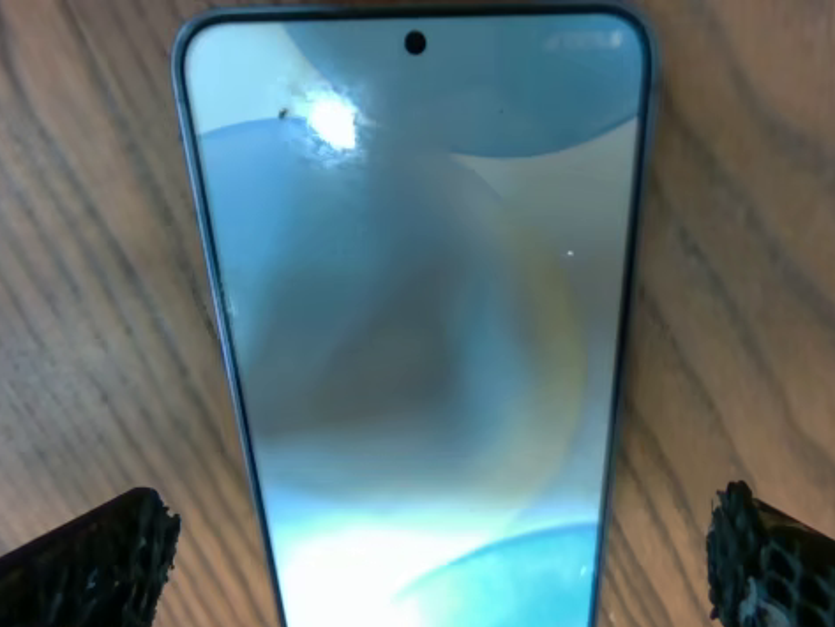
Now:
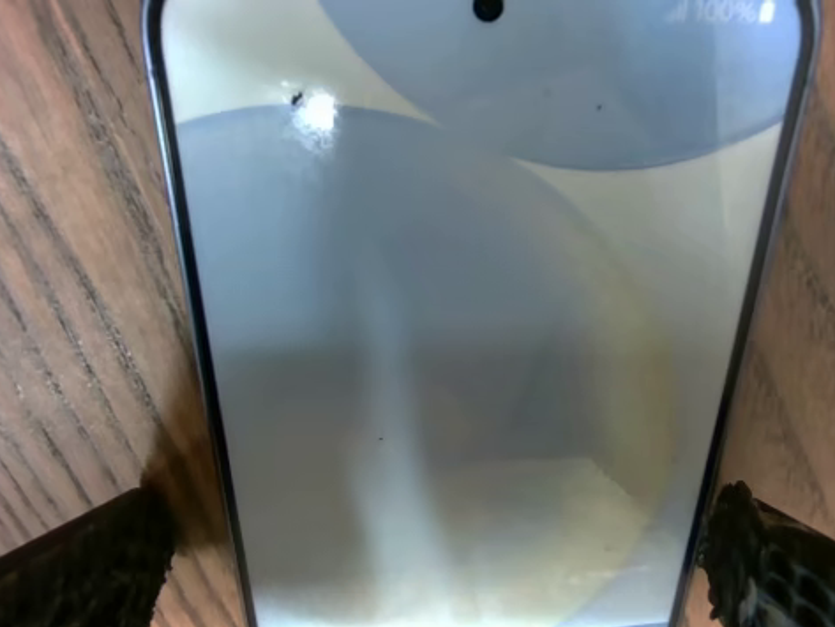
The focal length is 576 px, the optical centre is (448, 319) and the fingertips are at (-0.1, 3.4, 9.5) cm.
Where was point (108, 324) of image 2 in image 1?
[143, 293]
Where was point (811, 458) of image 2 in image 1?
[704, 382]
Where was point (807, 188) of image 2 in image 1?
[671, 166]
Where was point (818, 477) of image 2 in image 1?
[712, 399]
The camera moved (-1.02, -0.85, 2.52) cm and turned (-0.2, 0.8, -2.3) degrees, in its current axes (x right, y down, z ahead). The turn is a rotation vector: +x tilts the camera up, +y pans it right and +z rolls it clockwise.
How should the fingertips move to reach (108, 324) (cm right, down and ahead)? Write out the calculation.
Match in image 1: (143, 293)
Lens distortion: small
Without the rotation = (143, 293) rotated by (0.2, -0.8, 2.3) degrees = (134, 278)
Disparity in y = 278 − 324 = -46 px
Pixels from centre = 278 − 319 = -41 px
Depth = (focal length × move down − pixels from centre × move ahead) / disparity = (576 × (-0.85) − (-41) × 2.52) / (-46) = (-489.6 − (-103.32)) / (-46) = -386.28 / (-46) = 8.4 cm
Right of the camera = (x − centre x) × depth / focal length = (108 − 448) × 8.4 / 576 = -5.0 cm
Down from the camera = (y − centre y) × depth / focal length = (324 − 319) × 8.4 / 576 = 0.1 cm
Offset = (right, down, depth) − fingertips = (-5.0, 0.1, 8.4) − (-0.1, 3.4, 9.5) = (-4.9, -3.3, -1.1) cm
Would the fingertips close on that exact spot? no
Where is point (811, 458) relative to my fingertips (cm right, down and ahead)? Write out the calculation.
Match in image 1: (704, 382)
Lens distortion: small
Without the rotation = (704, 382) rotated by (0.2, -0.8, 2.3) degrees = (692, 390)
Disparity in x = 692 − 811 = -119 px
Pixels from centre = 692 − 448 = 244 px
Depth = (focal length × move right − pixels from centre × move ahead) / disparity = (576 × (-1.02) − 244 × 2.52) / (-119) = (-587.52 − 614.88) / (-119) = -1202.4 / (-119) = 10.1 cm
Right of the camera = (x − centre x) × depth / focal length = (811 − 448) × 10.1 / 576 = 6.4 cm
Down from the camera = (y − centre y) × depth / focal length = (458 − 319) × 10.1 / 576 = 2.4 cm
Offset = (right, down, depth) − fingertips = (6.4, 2.4, 10.1) − (-0.1, 3.4, 9.5) = (6.5, -1.0, 0.6) cm
Would the fingertips close on that exact spot? no
